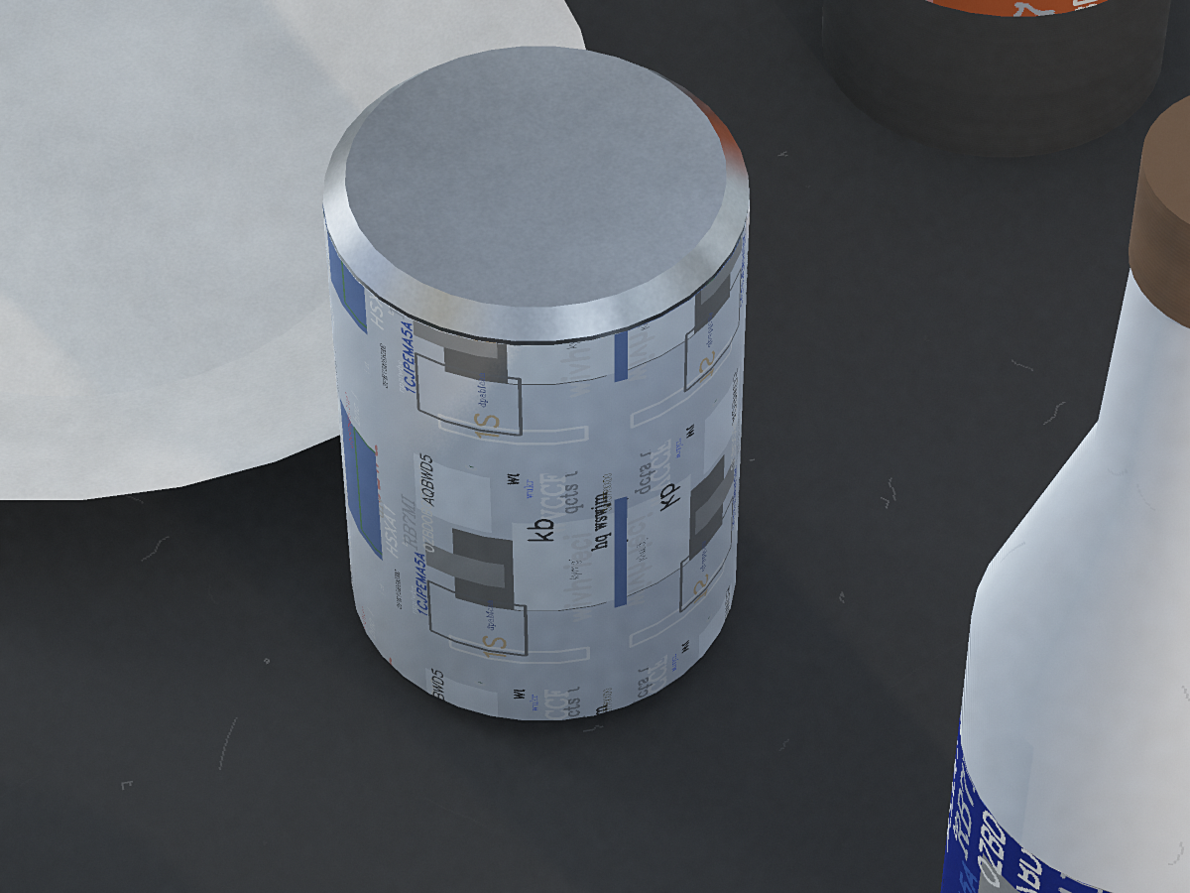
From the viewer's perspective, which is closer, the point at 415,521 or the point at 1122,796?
the point at 1122,796

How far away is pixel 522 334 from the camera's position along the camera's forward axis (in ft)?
2.060

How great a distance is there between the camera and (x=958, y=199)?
2.640ft

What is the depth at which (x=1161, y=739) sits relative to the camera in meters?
0.518

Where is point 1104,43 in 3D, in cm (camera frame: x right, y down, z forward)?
(10.8, -8.5, 79.7)

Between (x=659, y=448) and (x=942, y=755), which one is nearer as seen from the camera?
(x=659, y=448)

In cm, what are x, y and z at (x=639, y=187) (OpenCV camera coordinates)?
(0.8, -4.5, 64.7)

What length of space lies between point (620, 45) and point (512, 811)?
214 millimetres

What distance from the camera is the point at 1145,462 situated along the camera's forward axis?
0.499 m

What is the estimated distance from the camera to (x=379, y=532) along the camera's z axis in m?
0.685

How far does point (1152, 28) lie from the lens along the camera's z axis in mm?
808

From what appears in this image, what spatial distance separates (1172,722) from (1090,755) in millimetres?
13

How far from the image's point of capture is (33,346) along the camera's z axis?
77.0 centimetres

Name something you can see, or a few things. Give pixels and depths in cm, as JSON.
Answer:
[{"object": "can", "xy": [539, 378], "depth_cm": 63.4}]

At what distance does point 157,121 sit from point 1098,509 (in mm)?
355

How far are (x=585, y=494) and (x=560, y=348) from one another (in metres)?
0.037

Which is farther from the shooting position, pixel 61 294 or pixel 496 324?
pixel 61 294

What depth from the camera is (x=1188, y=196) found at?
470 millimetres
